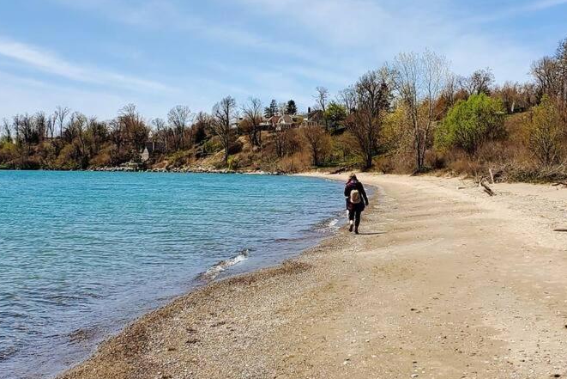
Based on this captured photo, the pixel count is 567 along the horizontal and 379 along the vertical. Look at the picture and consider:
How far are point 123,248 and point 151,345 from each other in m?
12.1

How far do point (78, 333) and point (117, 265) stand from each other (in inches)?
270

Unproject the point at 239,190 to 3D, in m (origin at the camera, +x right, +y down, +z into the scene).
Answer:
(-4.88, 0.05, 59.32)

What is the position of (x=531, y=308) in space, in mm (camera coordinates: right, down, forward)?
(3911, 1858, 8466)

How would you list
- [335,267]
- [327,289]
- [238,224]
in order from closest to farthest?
[327,289], [335,267], [238,224]

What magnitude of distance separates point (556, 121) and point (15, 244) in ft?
136

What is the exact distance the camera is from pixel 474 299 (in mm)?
9257

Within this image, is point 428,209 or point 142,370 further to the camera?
point 428,209

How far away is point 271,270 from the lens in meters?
14.6

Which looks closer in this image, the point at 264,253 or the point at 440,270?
the point at 440,270

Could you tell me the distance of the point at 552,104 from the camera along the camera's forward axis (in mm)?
48037

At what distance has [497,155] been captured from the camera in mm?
49626

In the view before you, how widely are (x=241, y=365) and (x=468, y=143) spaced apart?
191 ft

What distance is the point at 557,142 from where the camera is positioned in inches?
1650

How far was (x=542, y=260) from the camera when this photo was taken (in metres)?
11.8

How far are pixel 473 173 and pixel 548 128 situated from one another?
8050 millimetres

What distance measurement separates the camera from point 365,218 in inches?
1053

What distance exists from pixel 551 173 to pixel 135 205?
29511 millimetres

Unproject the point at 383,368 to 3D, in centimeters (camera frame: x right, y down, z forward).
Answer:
(125, 221, 674)

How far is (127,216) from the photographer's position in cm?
3311

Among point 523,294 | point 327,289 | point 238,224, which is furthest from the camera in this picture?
point 238,224

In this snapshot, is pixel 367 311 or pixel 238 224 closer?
pixel 367 311

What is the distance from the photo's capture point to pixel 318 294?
36.6ft
